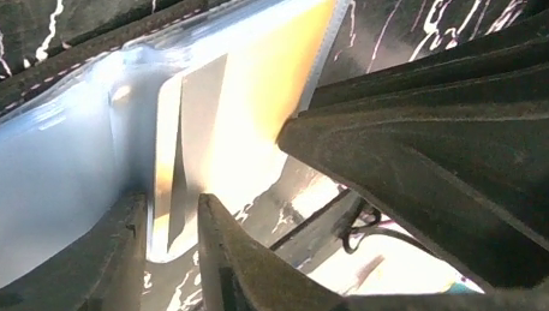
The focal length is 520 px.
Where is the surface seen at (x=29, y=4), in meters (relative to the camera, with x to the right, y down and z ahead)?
(-0.040, -0.025, 0.079)

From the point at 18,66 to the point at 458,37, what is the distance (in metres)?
0.280

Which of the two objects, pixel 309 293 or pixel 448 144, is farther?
pixel 448 144

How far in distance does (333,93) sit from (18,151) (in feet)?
0.350

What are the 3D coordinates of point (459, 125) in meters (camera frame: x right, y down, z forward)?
(0.046, -0.008, 0.144)

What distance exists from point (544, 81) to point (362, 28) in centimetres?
8.0

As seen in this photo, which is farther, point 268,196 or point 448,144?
point 268,196

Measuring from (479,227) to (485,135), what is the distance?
0.030 m

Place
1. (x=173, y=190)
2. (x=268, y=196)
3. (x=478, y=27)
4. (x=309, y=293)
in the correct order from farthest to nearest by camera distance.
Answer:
(x=478, y=27) > (x=268, y=196) > (x=173, y=190) > (x=309, y=293)

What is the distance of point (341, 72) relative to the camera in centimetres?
21.3

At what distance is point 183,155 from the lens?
134 millimetres

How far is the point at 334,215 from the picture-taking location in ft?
1.321

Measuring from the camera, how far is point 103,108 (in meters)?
0.106

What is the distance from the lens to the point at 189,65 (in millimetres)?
109

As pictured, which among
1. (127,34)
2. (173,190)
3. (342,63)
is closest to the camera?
(127,34)

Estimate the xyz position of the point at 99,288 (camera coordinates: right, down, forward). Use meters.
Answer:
(-0.026, 0.020, 0.076)

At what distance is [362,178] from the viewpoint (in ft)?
0.544

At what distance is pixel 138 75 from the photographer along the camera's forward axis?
105 millimetres

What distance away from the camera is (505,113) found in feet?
0.429

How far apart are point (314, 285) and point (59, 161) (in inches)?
2.31

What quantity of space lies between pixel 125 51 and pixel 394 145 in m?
0.085

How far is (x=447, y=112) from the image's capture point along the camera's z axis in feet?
0.455

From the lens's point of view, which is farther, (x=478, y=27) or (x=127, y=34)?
(x=478, y=27)
